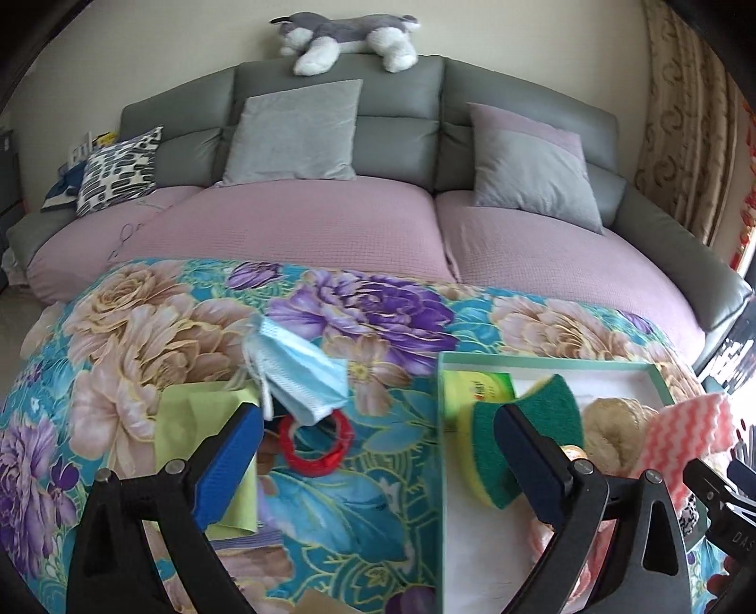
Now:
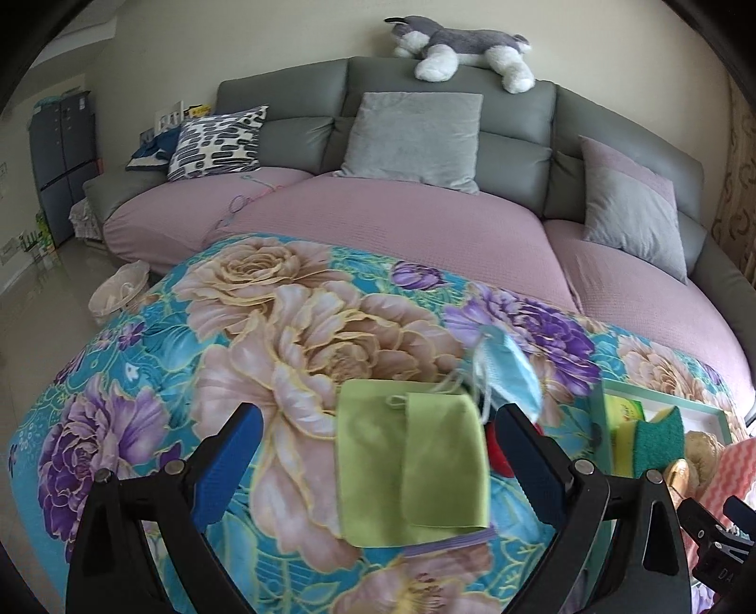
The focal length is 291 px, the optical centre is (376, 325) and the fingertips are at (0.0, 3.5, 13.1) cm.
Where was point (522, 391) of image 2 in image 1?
[312, 380]
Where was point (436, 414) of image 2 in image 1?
[216, 412]
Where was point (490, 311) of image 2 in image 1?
[320, 297]
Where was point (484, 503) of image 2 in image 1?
[245, 503]
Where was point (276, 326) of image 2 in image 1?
[124, 345]
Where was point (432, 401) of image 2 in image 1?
[210, 399]
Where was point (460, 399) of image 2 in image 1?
[237, 395]
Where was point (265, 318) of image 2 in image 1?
[118, 340]
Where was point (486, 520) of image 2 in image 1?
[251, 522]
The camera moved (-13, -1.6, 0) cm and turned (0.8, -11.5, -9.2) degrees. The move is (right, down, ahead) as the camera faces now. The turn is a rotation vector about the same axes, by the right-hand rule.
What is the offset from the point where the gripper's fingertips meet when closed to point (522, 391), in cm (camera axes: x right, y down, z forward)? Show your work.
Same point in image 1: (312, 380)
Lens distortion: too large to triangulate
Estimated depth ≈ 20.6 cm
Right of the camera ≈ 11.6 cm
Down from the camera ≈ 5.3 cm
From the fingertips = (right, down, depth) - fingertips = (11.6, 5.3, 20.6) - (0.0, 3.5, 13.1) = (11.6, 1.8, 7.5) cm
Between the fingers? no
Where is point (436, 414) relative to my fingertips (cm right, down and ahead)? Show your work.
Same point in image 1: (216, 412)
Lens distortion: too large to triangulate
Estimated depth ≈ 20.1 cm
Right of the camera ≈ 4.4 cm
Down from the camera ≈ 6.4 cm
From the fingertips = (right, down, depth) - fingertips = (4.4, 6.4, 20.1) - (0.0, 3.5, 13.1) = (4.4, 2.9, 7.0) cm
Between the fingers? no
